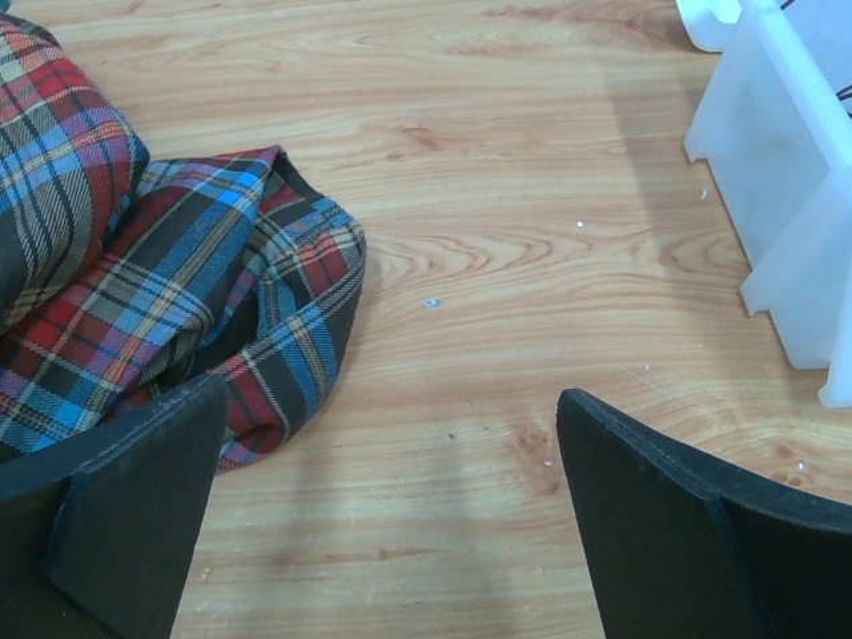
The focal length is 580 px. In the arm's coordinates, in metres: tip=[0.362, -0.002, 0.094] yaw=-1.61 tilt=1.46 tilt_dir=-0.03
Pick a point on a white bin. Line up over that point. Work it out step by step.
White bin: pixel (818, 213)
Where the gripper would land: (413, 492)
Offset right in the image ≈ 0.140 m
Offset up in the image ≈ 0.072 m
Image right, in the arm's axes = (cos(yaw), sin(yaw)) = (cos(-1.61), sin(-1.61)) = (-0.039, -0.999)
Image up, in the arm's axes = (-sin(yaw), cos(yaw)) = (0.999, -0.039)
Move = offset right * image right + offset up * image up = 0.140 * (-0.039, -0.999) + 0.072 * (0.999, -0.039) = (0.066, -0.143) m
New position = tip + move = (0.362, -0.002) + (0.066, -0.143) = (0.428, -0.145) m
Length of the move = sqrt(0.066^2 + (-0.143)^2) = 0.157 m
Already lined up (within 0.02 m)? 0.157 >= 0.02, so no
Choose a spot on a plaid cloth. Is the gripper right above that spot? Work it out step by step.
Plaid cloth: pixel (57, 273)
Where the gripper would land: (413, 492)
Offset right in the image ≈ -0.109 m
Offset up in the image ≈ 0.047 m
Image right, in the arm's axes = (cos(yaw), sin(yaw)) = (cos(-1.61), sin(-1.61)) = (-0.039, -0.999)
Image up, in the arm's axes = (-sin(yaw), cos(yaw)) = (0.999, -0.039)
Move = offset right * image right + offset up * image up = -0.109 * (-0.039, -0.999) + 0.047 * (0.999, -0.039) = (0.051, 0.107) m
New position = tip + move = (0.362, -0.002) + (0.051, 0.107) = (0.413, 0.105) m
Length of the move = sqrt(0.051^2 + 0.107^2) = 0.119 m
Lined up (within 0.02 m)? 0.119 >= 0.02, so no
